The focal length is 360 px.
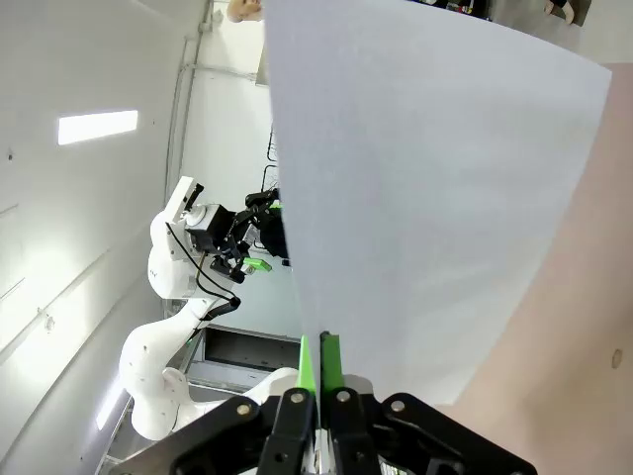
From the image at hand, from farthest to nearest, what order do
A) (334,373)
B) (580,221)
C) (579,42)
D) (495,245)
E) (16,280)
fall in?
(16,280) > (579,42) > (580,221) > (495,245) > (334,373)

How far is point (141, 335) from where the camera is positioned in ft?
2.33

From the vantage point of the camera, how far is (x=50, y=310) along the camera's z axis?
202.5 cm

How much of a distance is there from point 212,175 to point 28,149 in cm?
268.9

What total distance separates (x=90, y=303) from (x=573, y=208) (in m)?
3.24

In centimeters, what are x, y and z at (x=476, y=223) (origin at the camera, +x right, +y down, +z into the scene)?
(7.0, -1.1, 15.1)

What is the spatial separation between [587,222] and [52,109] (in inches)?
100.49

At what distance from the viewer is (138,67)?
260.8 centimetres

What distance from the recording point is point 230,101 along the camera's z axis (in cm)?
386.1

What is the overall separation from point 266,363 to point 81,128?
164.37 inches

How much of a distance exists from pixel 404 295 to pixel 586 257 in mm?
226

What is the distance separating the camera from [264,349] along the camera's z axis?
5.12 meters

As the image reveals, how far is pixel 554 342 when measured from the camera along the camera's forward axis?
284 millimetres

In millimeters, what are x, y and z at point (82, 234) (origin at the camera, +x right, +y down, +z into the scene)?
(-1872, -109, 2379)

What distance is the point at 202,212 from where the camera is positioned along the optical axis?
562 mm

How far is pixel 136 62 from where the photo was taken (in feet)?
8.35

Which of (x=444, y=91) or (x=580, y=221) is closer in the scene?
(x=444, y=91)

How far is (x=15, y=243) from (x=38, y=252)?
0.25 m

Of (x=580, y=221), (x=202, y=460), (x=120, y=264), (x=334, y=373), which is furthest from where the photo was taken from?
(x=120, y=264)

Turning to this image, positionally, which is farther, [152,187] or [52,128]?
[152,187]

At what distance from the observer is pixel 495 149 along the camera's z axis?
13.4 cm

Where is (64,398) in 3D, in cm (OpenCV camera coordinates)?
(-207.8, 121.8, 218.9)
